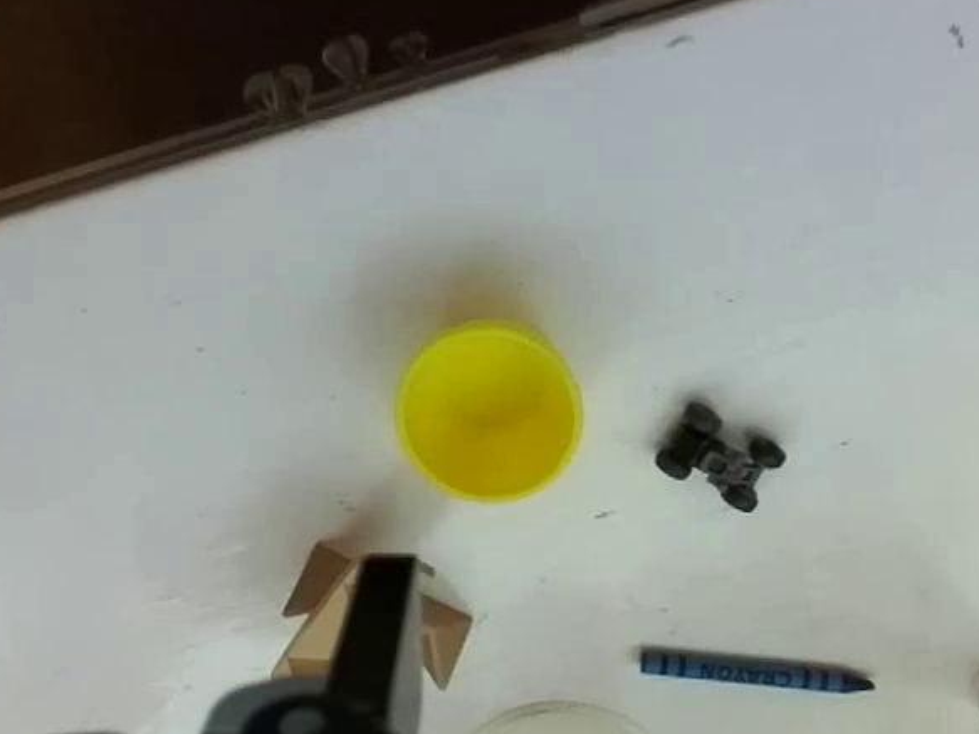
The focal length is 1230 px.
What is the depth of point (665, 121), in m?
0.39
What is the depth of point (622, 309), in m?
0.41
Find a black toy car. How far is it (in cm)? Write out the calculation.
Pixel: (724, 457)
Edges: (669, 429), (759, 478)
Apparent size = √((759 − 669)² + (478 − 429)²) = 102 px
Actual size ≈ 3.5 cm
Distance = focal length × actual size ÷ apparent size = 1230 × 3.5 ÷ 102 = 42.2 cm
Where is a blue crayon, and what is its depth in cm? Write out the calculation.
Pixel: (754, 672)
Edges: (638, 659), (873, 683)
Apparent size = √((873 − 638)² + (683 − 659)²) = 236 px
Actual size ≈ 8.7 cm
Distance = focal length × actual size ÷ apparent size = 1230 × 8.7 ÷ 236 = 45.3 cm
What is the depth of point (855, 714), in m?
0.46
